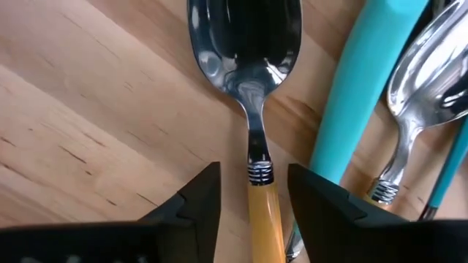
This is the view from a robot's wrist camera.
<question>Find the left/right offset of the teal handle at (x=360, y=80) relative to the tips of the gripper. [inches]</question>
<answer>1.3 in to the right</answer>
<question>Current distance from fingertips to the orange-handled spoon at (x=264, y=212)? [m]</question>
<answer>0.018 m</answer>
